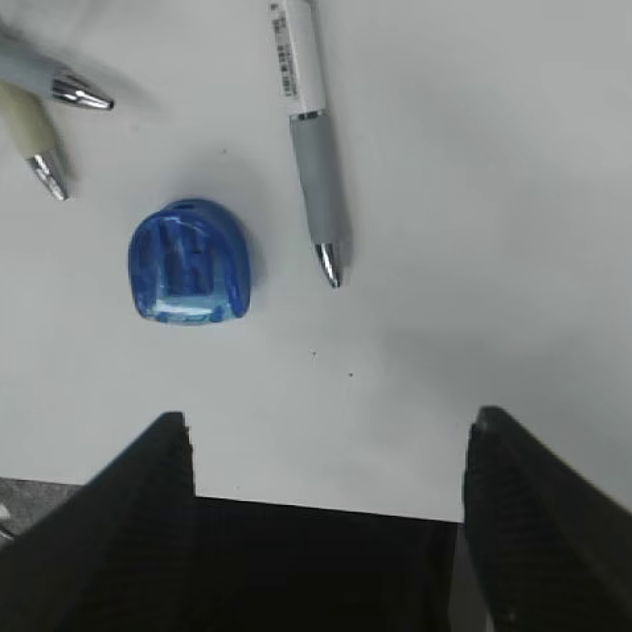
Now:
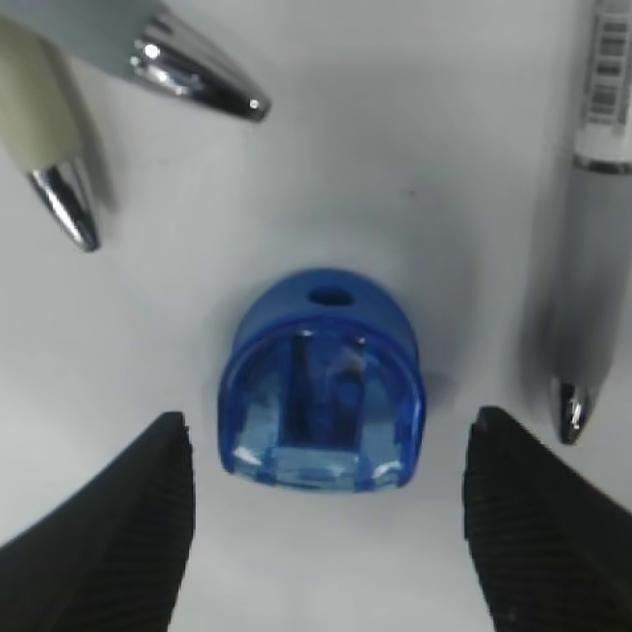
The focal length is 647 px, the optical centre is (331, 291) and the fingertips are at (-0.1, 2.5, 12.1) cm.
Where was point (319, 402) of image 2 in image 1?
[184, 270]
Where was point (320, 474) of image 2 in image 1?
[190, 312]
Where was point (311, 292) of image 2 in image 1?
[174, 206]
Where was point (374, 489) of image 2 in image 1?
[223, 320]
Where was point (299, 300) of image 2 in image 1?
[165, 209]
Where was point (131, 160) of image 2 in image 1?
[81, 149]
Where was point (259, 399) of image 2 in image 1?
[151, 271]
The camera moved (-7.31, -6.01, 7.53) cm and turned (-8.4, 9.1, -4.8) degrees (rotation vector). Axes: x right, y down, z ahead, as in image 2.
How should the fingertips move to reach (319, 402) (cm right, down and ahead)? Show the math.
In image 1: (184, 270)
Lens distortion: small
Corrected for the turn = (184, 270) rotated by (8.4, -9.1, 4.8) degrees = (74, 153)
Parallax in y = 153 - 402 = -249 px
Pixels from centre = 153 - 291 = -138 px
Depth = (focal length * move down - pixels from centre * move ahead) / parallax = (647 * (-6.01) - (-138) * 7.53) / (-249) = (-3888.47 - (-1039.14)) / (-249) = -2849.33 / (-249) = 11.4 cm
Right of the camera = (x - centre x) * depth / focal length = (319 - 331) * 11.4 / 647 = -0.2 cm
Down from the camera = (y - centre y) * depth / focal length = (402 - 291) * 11.4 / 647 = 2.0 cm
Offset = (right, down, depth) - fingertips = (-0.2, 2.0, 11.4) - (-0.1, 2.5, 12.1) = (-0.1, -0.5, -0.7) cm
Is that point where the fingertips would close? yes
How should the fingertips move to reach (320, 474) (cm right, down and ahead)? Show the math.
In image 1: (190, 312)
Lens distortion: small
Corrected for the turn = (190, 312) rotated by (8.4, -9.1, 4.8) degrees = (79, 198)
Parallax in y = 198 - 474 = -276 px
Pixels from centre = 198 - 291 = -93 px
Depth = (focal length * move down - pixels from centre * move ahead) / parallax = (647 * (-6.01) - (-93) * 7.53) / (-276) = (-3888.47 - (-700.29)) / (-276) = -3188.18 / (-276) = 11.6 cm
Right of the camera = (x - centre x) * depth / focal length = (320 - 331) * 11.6 / 647 = -0.2 cm
Down from the camera = (y - centre y) * depth / focal length = (474 - 291) * 11.6 / 647 = 3.3 cm
Offset = (right, down, depth) - fingertips = (-0.2, 3.3, 11.6) - (-0.1, 2.5, 12.1) = (-0.1, 0.8, -0.5) cm
Is that point where the fingertips would close? yes
